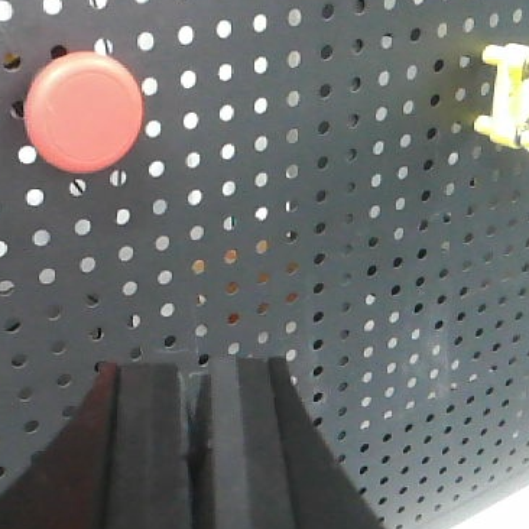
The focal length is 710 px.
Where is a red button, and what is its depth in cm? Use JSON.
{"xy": [84, 103], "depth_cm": 22.3}
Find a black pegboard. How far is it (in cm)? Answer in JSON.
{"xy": [460, 294], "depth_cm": 38.9}
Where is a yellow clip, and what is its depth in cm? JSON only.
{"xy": [528, 70], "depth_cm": 30.4}
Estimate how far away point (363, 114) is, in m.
0.307
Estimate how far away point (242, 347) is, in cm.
32.2
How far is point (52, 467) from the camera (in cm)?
8.0
